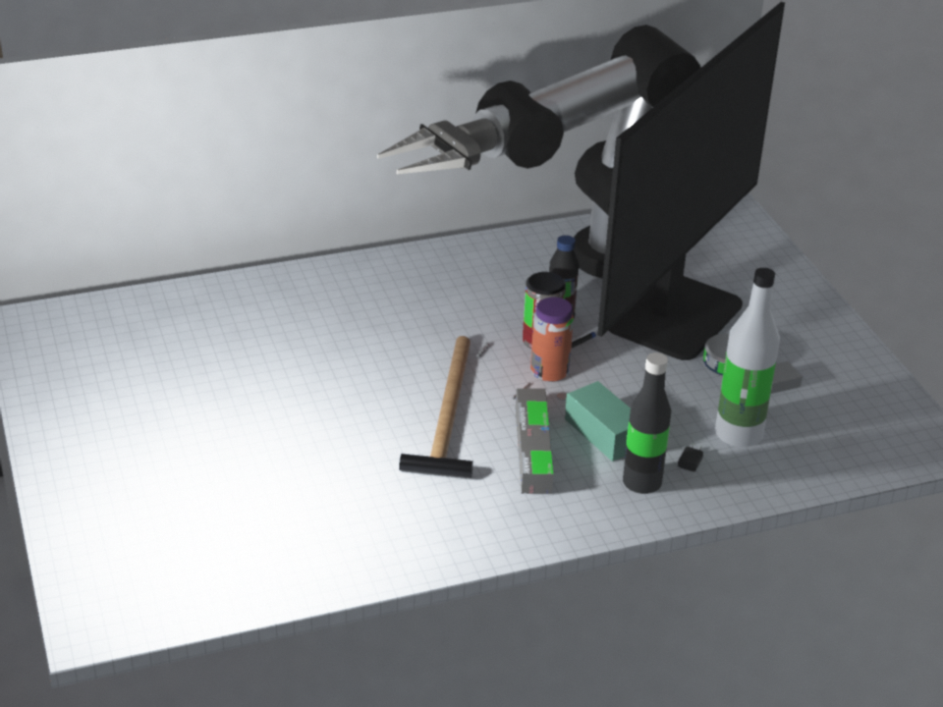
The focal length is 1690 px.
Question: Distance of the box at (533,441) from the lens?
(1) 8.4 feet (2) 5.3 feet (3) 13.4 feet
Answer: 1

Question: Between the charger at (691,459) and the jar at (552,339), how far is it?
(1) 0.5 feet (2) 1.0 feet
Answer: 2

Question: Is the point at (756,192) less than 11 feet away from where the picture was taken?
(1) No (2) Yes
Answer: 1

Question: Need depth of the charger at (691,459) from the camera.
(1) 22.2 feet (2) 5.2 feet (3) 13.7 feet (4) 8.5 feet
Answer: 4

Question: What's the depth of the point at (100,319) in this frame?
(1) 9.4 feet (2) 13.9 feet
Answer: 1

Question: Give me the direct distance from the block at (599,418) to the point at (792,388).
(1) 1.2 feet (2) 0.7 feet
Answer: 1

